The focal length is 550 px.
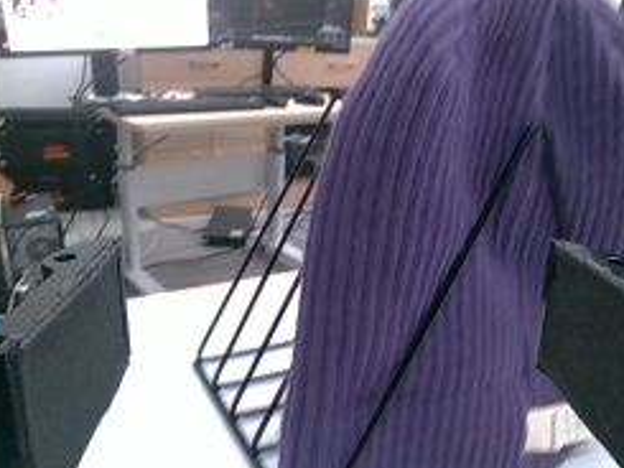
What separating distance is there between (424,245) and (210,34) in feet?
5.591

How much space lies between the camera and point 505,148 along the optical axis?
0.225m

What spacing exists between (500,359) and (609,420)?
174mm

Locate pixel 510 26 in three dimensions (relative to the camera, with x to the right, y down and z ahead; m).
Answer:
(0.073, -0.077, 0.210)

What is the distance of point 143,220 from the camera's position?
8.659 ft

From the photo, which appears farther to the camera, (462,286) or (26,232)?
(26,232)

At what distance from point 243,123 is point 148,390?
1.239m

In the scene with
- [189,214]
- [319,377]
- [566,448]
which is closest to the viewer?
[319,377]

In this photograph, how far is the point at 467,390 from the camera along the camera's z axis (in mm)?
245

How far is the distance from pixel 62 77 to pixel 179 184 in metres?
1.361

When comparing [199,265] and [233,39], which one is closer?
[233,39]

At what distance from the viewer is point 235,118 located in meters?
1.491

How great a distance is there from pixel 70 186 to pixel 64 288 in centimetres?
282.1

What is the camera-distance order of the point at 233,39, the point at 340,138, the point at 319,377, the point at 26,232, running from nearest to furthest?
the point at 340,138, the point at 319,377, the point at 26,232, the point at 233,39

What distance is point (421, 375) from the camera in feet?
0.766

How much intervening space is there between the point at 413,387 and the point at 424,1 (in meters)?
0.151

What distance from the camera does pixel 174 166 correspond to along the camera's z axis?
73.68 inches

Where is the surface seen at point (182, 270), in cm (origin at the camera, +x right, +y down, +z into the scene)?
(-50.0, 14.2, 209.2)

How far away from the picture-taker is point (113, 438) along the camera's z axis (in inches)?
11.54

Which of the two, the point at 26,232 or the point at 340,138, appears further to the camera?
the point at 26,232

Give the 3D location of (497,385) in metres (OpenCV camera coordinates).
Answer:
(0.083, 0.069, 0.254)

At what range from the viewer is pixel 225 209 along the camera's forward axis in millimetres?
2692

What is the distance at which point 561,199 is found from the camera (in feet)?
0.787
